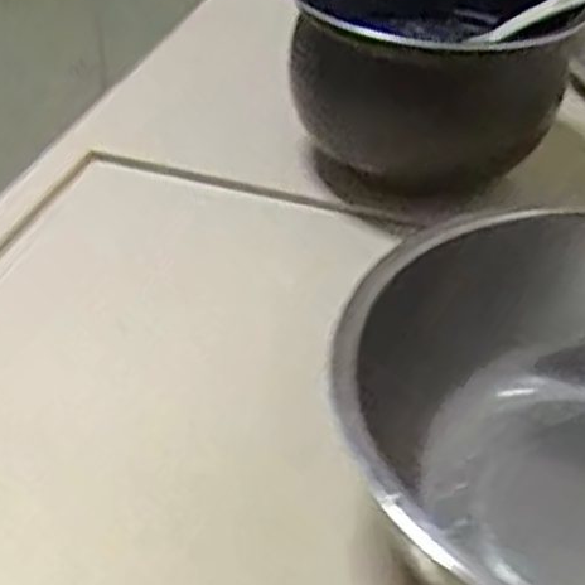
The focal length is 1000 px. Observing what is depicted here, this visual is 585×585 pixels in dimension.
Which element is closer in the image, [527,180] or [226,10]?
[527,180]

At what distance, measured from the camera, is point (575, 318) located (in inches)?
20.99

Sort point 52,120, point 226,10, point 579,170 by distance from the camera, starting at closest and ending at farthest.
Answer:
point 579,170 < point 226,10 < point 52,120

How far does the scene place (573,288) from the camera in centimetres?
52.5

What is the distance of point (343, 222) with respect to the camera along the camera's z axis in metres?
0.69

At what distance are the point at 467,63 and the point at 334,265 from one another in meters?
0.17

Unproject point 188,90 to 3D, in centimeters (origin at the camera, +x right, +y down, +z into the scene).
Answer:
(-16.5, -32.1, 161.1)

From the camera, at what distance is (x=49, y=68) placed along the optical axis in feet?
5.71

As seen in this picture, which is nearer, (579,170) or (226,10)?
(579,170)

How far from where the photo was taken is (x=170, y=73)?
159.8cm

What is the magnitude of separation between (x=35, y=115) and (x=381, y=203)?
1.24 meters

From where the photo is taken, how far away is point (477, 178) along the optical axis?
697 millimetres

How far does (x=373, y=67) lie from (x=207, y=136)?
41.46 inches

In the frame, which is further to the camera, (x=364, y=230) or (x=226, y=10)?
(x=226, y=10)

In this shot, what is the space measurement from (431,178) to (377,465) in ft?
1.19

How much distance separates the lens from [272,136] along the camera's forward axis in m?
1.61

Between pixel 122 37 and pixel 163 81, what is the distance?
0.12 m

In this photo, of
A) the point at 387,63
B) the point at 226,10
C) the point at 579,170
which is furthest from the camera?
the point at 226,10

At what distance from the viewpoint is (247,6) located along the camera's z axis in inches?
59.98

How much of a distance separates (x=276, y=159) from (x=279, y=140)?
64 millimetres

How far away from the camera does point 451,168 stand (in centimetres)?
69.7

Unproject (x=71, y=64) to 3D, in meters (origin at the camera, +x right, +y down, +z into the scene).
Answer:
(-0.373, -0.383, 1.713)

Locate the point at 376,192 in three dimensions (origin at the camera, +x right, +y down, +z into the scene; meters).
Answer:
(0.059, -0.070, 0.703)
